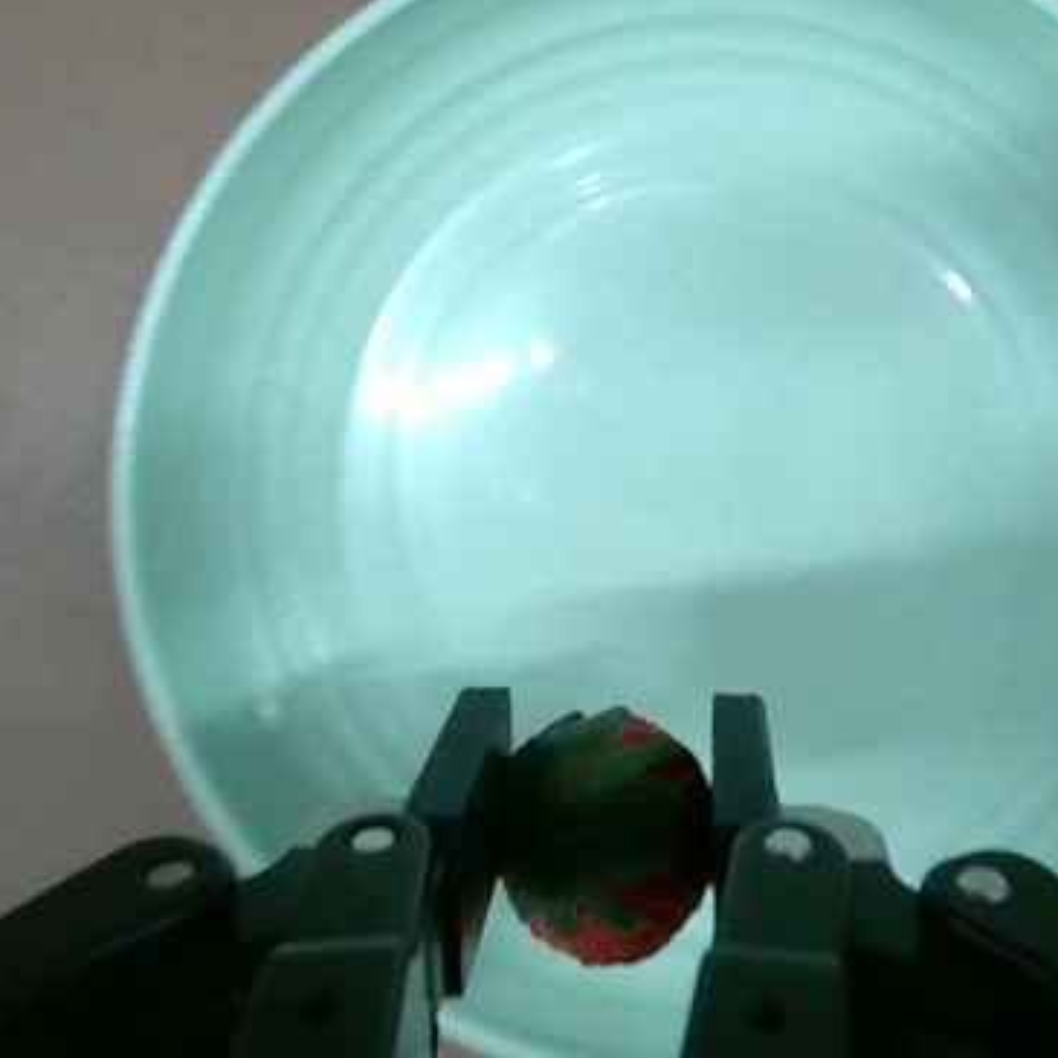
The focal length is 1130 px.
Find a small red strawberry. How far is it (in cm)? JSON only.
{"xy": [607, 798], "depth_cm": 13.9}
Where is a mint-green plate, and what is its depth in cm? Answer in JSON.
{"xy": [717, 297], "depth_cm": 20.0}
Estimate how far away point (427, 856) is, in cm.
11.7
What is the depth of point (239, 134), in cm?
17.9
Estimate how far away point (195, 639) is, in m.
0.192
